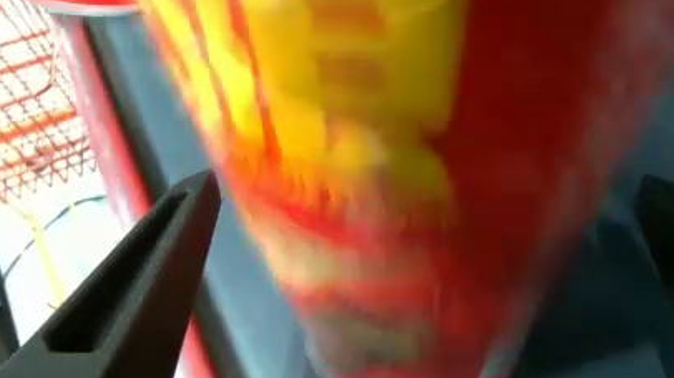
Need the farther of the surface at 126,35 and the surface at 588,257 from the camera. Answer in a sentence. Given the surface at 126,35 and the surface at 588,257, the farther one from the lens is the surface at 126,35.
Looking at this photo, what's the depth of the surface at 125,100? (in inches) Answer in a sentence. By my estimate, the surface at 125,100 is 9.4 inches from the camera.
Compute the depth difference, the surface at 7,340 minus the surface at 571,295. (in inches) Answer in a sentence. The depth gap between the surface at 571,295 and the farther surface at 7,340 is 7.4 inches.
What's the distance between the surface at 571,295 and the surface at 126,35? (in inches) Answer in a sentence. The surface at 126,35 lies at a distance from the surface at 571,295 of about 8.8 inches.
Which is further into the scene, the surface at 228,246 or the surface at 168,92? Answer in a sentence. As for the surface at 228,246 and the surface at 168,92, the farther away is the surface at 168,92.
